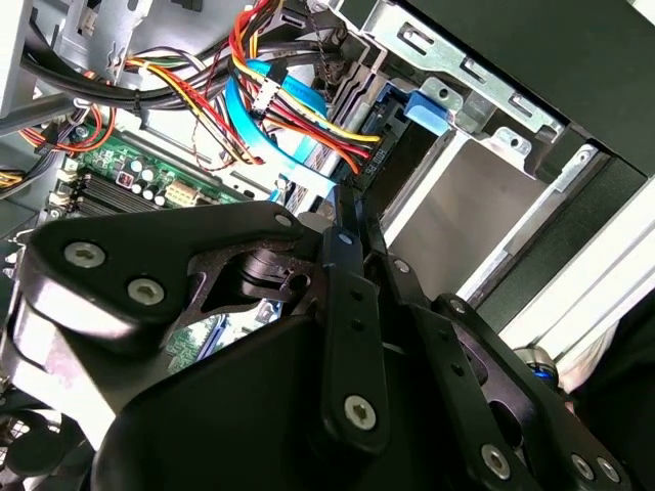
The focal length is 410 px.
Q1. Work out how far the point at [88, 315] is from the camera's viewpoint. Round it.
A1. The depth at the point at [88, 315] is 0.07 meters.

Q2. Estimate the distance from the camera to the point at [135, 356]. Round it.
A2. The range from the camera to the point at [135, 356] is 0.07 meters.

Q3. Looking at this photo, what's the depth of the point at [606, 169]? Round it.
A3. The distance between the lens and the point at [606, 169] is 0.15 meters.

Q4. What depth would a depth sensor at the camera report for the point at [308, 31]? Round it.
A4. In camera coordinates, the point at [308, 31] has a depth of 0.22 meters.

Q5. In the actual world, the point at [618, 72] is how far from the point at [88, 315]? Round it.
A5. A straight line from the point at [618, 72] to the point at [88, 315] would be 0.17 meters long.

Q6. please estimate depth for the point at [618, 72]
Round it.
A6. Measured from the camera, the point at [618, 72] is 0.13 meters away.

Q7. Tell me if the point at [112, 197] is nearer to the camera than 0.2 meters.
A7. No.

